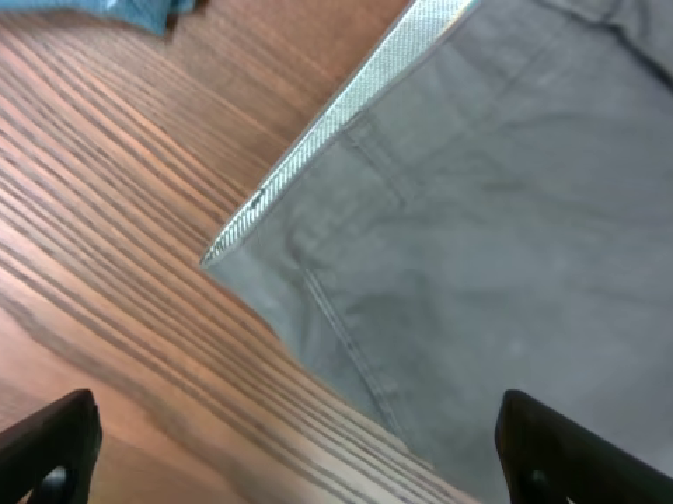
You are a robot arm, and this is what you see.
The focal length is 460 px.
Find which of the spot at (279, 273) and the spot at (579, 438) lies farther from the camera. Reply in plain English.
Ranking the spot at (279, 273) and the spot at (579, 438) by depth, the farther comes out as the spot at (279, 273).
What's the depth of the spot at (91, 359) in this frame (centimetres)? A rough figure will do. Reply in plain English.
Along the camera's viewing axis, the spot at (91, 359) is 22 cm out.
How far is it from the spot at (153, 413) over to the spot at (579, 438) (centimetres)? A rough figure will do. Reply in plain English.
The Euclidean distance from the spot at (153, 413) to the spot at (579, 438) measures 22 cm.
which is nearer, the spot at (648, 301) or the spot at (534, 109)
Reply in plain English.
When the spot at (648, 301) and the spot at (534, 109) are compared by distance to the camera, the closer is the spot at (534, 109).
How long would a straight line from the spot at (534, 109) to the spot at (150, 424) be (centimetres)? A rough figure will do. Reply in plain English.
The Euclidean distance from the spot at (534, 109) to the spot at (150, 424) measures 26 cm.
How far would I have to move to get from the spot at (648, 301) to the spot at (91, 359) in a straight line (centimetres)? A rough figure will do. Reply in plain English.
The straight-line distance between the spot at (648, 301) and the spot at (91, 359) is 31 cm.
